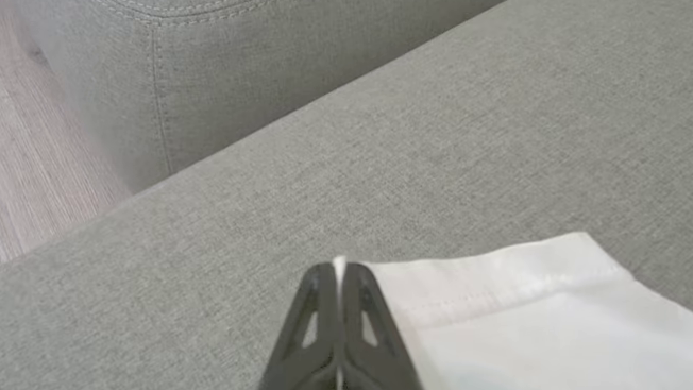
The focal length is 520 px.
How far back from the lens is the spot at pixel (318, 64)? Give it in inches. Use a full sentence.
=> The camera is separated from the spot at pixel (318, 64) by 14.1 inches.
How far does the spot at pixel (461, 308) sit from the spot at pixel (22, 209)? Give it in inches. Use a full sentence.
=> As the crow flies, the spot at pixel (22, 209) to the spot at pixel (461, 308) is 23.8 inches.
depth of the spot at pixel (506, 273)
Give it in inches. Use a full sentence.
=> The spot at pixel (506, 273) is at a depth of 7.1 inches.
